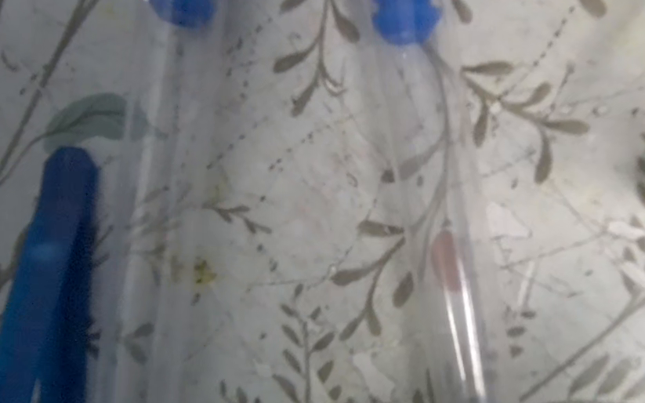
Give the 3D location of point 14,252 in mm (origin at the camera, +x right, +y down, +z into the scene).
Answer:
(-64, 10, 125)

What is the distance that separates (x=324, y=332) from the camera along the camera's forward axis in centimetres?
10.4

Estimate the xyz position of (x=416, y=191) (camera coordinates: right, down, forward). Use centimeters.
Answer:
(1.9, -0.2, 9.9)

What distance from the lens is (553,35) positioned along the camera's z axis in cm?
9.1

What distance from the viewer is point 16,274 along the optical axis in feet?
0.376

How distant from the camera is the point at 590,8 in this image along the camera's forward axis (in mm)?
89

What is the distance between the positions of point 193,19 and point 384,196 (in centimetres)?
4.6

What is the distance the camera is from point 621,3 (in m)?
0.087

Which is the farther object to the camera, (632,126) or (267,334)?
(267,334)

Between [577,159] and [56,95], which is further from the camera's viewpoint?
[56,95]

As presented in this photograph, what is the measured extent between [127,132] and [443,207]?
0.218ft

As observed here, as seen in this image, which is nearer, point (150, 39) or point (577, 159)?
point (577, 159)

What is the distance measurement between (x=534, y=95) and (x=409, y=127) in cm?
2.4

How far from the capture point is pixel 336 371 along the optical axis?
104 mm

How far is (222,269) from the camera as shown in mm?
111

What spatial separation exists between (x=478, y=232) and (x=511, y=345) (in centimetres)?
2.1

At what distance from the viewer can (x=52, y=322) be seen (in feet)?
0.367

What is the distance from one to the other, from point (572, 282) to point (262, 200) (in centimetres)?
6.1

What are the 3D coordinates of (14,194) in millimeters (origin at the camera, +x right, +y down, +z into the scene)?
(-64, -1, 125)

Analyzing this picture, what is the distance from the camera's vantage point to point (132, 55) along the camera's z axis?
0.116m
